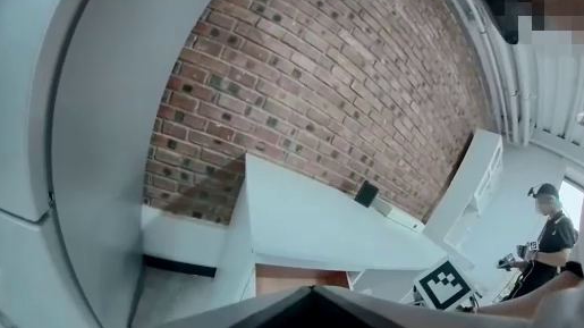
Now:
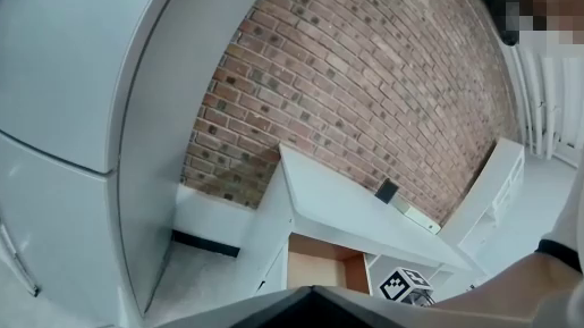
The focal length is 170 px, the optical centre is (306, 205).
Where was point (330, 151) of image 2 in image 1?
[302, 157]
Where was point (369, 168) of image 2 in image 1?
[345, 171]
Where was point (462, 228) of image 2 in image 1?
[446, 222]
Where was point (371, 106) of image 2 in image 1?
[343, 106]
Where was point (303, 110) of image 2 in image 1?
[269, 115]
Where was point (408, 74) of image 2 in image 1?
[381, 70]
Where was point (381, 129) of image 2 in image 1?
[355, 130]
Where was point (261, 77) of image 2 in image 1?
[220, 83]
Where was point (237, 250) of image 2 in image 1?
[213, 270]
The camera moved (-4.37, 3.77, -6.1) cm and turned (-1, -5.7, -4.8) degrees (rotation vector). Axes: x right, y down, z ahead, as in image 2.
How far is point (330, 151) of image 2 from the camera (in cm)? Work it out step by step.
Same point in image 1: (302, 157)
Lens distortion: small
Corrected for the turn = (302, 157) rotated by (1, 5.7, 4.8) degrees = (323, 154)
Disparity in x = 323 - 330 = -7 px, too small to triangulate
Depth: about 89.6 cm
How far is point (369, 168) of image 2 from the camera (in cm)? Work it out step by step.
Same point in image 1: (345, 171)
Lens distortion: small
Corrected for the turn = (345, 171) rotated by (1, 5.7, 4.8) degrees = (366, 171)
Disparity in x = 366 - 369 = -3 px, too small to triangulate
Depth: about 100.7 cm
